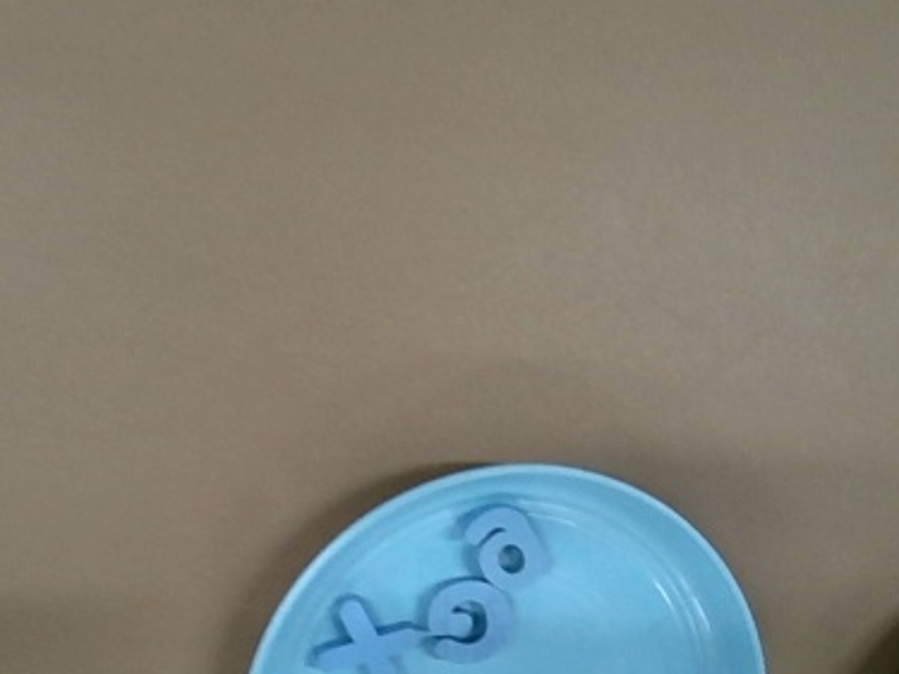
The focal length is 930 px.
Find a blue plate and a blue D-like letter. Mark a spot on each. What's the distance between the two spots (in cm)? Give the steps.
Blue plate: pixel (624, 653), depth ≈ 36.0 cm
Blue D-like letter: pixel (471, 612), depth ≈ 34.7 cm
Offset in the image plane ≈ 6.3 cm
Depth offset = 36.0 − 34.7 = 1.3 cm
Straight-line distance = √(offset in the image plane² + depth offset²) = √(6.3² + 1.3²) = 6.4 cm
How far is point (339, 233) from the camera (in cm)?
32.9
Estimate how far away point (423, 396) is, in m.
0.341
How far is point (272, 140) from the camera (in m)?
0.321
